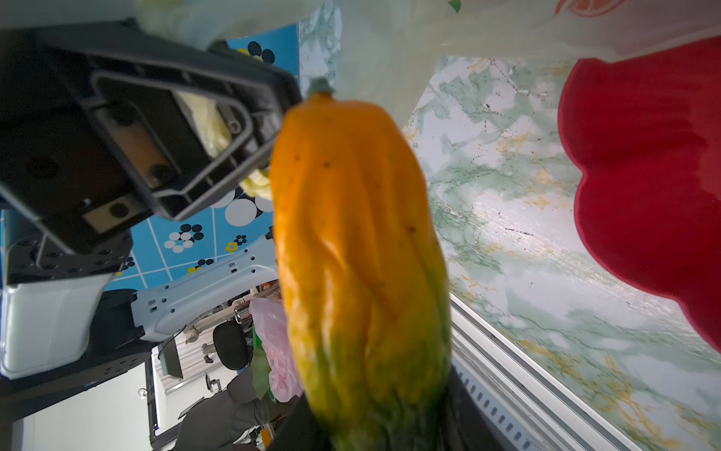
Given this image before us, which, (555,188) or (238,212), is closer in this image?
(555,188)

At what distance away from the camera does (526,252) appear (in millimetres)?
261

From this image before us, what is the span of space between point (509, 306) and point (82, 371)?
494mm

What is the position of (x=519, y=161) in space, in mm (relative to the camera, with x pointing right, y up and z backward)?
(136, 53, -248)

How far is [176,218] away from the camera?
106 millimetres

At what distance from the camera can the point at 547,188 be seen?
0.770 ft

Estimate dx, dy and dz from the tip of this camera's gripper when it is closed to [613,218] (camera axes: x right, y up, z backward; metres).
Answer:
(0.164, 0.051, -0.082)

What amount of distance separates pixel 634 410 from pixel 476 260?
0.579 feet

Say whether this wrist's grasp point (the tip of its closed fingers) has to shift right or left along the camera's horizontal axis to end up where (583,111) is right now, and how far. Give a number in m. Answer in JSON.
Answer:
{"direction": "right", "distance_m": 0.138}

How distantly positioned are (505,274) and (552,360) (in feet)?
0.306

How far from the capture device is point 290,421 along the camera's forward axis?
60mm

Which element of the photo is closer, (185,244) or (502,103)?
(502,103)

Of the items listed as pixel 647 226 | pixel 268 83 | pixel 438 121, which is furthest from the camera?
pixel 438 121

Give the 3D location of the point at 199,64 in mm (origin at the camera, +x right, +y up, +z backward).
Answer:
(-51, 41, -71)

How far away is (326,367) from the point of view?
6.1cm

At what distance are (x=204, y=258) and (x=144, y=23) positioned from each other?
2.400ft

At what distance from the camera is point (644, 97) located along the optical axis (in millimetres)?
167

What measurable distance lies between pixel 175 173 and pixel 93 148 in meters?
0.026

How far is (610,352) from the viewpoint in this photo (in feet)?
0.737

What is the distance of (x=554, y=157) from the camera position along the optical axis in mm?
225

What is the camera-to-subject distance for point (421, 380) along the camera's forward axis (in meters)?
0.065

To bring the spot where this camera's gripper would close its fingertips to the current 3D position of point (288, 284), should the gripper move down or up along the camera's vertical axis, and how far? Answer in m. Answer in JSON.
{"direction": "up", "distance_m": 0.035}

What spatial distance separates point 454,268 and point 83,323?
40.7cm

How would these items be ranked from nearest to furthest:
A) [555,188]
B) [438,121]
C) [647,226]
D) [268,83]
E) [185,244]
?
[268,83] < [647,226] < [555,188] < [438,121] < [185,244]

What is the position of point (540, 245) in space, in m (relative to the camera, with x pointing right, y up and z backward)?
(0.158, -0.025, -0.250)

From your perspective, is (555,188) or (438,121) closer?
(555,188)

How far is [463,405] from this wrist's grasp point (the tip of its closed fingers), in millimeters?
36
